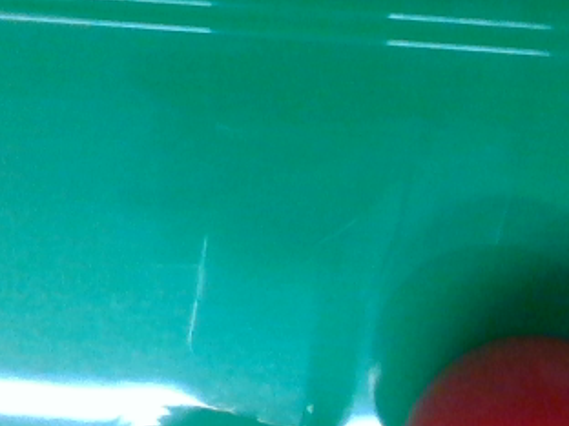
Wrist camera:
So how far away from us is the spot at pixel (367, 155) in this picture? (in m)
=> 0.287 meters, roughly.
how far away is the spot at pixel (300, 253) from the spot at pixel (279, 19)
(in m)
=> Approximately 0.062 meters.
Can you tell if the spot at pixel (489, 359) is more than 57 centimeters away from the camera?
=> nope
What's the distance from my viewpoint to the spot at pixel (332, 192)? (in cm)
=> 29.0 centimeters, roughly.
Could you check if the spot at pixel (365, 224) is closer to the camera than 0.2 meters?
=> nope
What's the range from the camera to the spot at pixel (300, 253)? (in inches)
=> About 11.6 inches from the camera.
